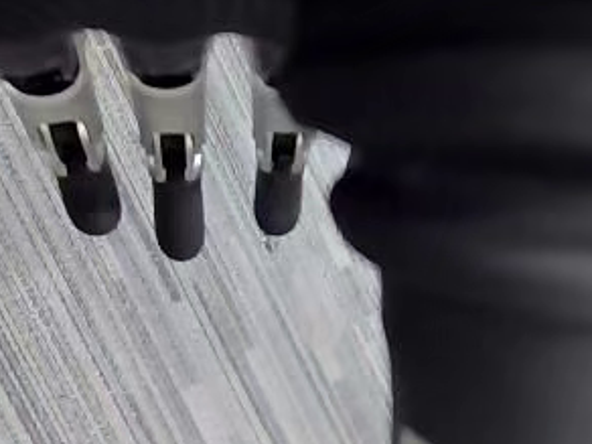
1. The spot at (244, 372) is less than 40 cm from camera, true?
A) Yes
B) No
B
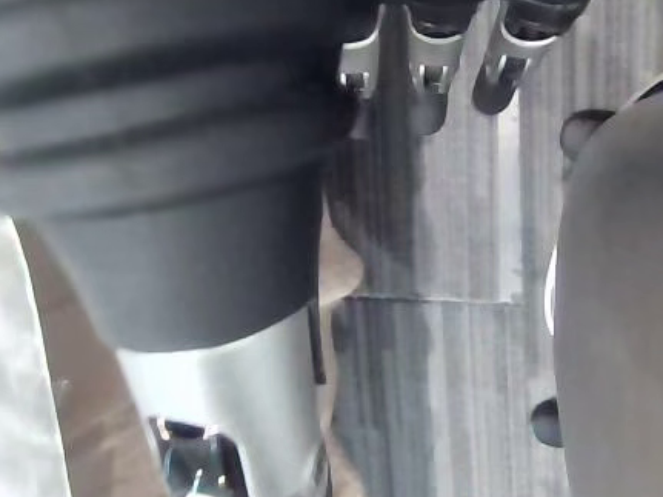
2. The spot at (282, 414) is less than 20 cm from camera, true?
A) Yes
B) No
A
